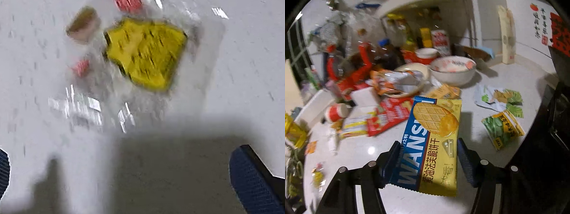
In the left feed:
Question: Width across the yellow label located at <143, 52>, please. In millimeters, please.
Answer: 54

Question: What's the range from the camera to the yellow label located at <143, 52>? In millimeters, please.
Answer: 200

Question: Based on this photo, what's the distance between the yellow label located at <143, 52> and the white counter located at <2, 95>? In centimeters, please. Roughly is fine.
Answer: 10

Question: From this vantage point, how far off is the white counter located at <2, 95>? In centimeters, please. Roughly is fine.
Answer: 18

